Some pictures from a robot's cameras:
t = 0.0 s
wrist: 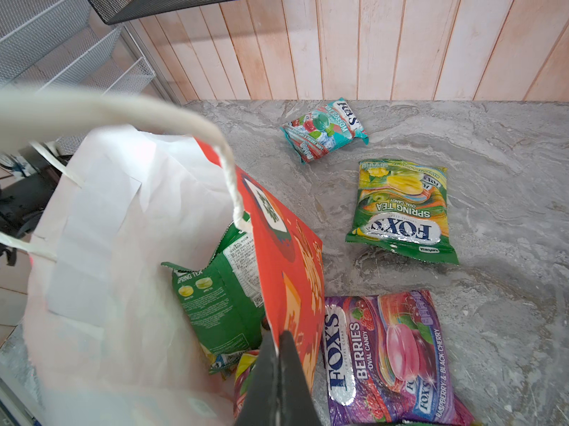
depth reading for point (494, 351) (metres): 0.277
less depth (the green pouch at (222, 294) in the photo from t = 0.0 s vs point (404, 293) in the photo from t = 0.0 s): green pouch at (222, 294) in the photo from t = 0.0 s
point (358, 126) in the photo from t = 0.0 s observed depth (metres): 0.456
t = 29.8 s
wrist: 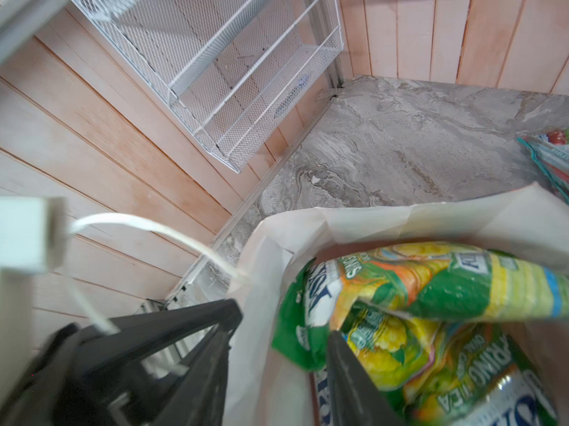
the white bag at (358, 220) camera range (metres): 0.177
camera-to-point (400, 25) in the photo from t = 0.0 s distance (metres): 0.408
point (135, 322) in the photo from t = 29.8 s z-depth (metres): 0.128
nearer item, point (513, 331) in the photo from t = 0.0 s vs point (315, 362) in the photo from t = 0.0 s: point (315, 362) in the photo from t = 0.0 s
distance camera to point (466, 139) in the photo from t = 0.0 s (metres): 0.419
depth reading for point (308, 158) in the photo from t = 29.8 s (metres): 0.564
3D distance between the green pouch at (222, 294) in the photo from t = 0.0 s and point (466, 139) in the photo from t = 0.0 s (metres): 0.461
